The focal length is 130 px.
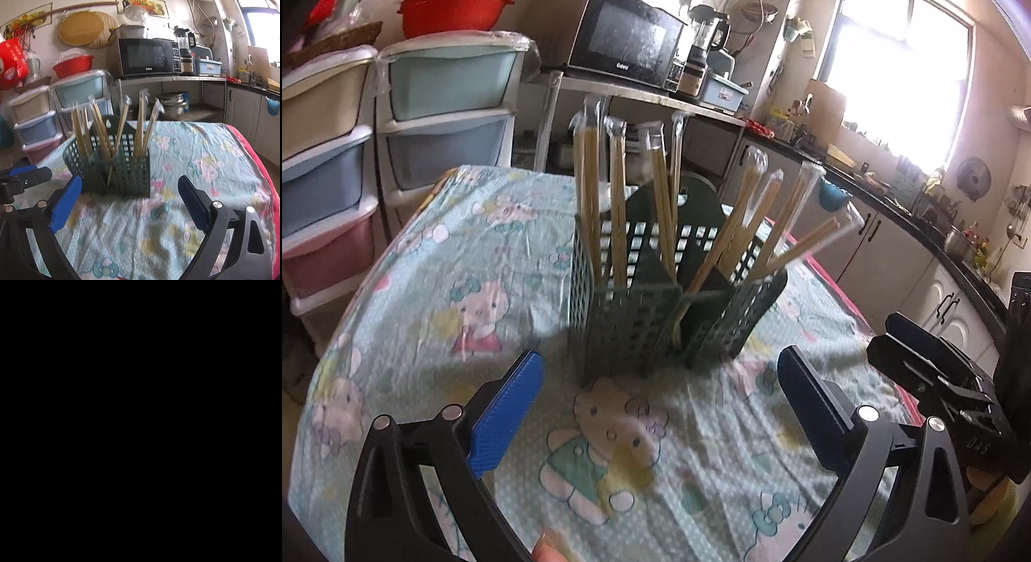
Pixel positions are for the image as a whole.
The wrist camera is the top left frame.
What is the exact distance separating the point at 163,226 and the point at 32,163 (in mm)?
985

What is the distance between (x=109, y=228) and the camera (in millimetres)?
199

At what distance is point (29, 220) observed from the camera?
4.7 cm

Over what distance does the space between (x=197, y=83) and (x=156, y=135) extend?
129.5 centimetres

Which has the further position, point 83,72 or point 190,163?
point 83,72

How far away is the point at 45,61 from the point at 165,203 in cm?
121.4

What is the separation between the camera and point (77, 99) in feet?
2.314

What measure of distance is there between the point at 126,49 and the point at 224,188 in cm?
82.9

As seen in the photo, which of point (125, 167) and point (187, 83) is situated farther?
point (187, 83)

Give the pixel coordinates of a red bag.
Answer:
[8, 62]

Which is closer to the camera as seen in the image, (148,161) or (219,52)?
(148,161)

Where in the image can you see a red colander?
(73, 67)

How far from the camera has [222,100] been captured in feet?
4.035

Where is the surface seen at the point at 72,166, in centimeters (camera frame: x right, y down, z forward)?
(-14.0, 5.5, 24.8)

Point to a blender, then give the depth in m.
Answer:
[186, 51], 0.848 m

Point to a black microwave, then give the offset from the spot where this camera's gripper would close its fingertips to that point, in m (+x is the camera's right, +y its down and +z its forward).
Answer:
(148, 57), offset (0.074, -0.577, 0.616)

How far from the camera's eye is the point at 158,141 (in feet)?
1.553

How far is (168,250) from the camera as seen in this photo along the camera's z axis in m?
0.153

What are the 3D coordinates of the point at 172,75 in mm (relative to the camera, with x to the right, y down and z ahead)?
(246, -472, 870)

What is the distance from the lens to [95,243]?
16.9 cm

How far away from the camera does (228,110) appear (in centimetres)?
121.4
